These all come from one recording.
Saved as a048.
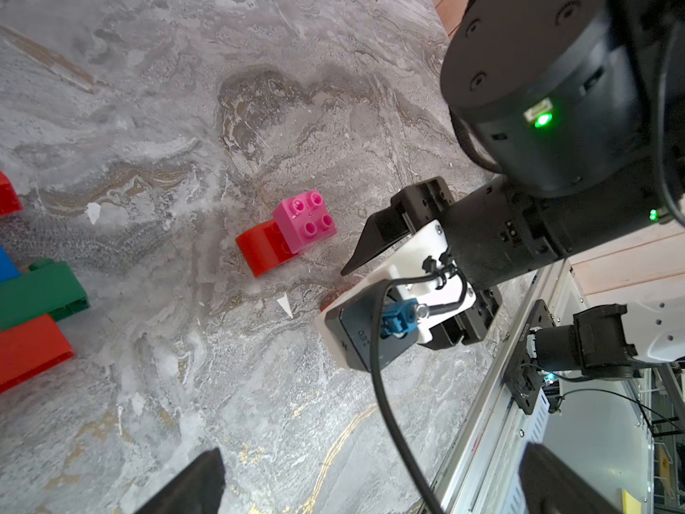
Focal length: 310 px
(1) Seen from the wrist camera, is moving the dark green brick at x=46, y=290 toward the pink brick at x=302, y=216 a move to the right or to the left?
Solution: right
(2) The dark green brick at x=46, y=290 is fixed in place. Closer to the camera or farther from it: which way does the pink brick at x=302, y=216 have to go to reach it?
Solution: closer
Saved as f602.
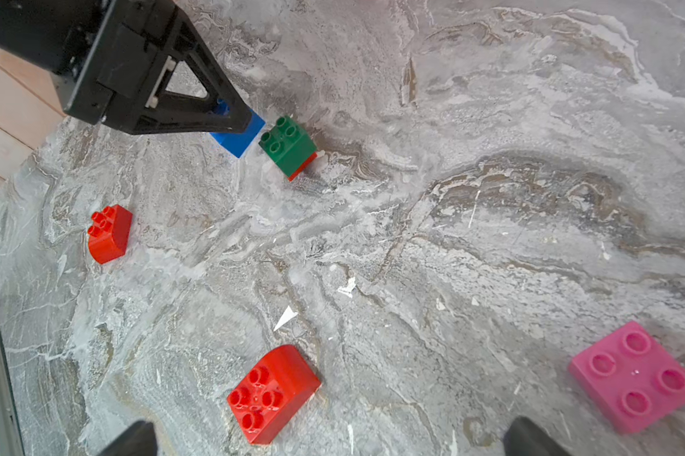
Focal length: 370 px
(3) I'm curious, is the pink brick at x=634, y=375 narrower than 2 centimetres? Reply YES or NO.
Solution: NO
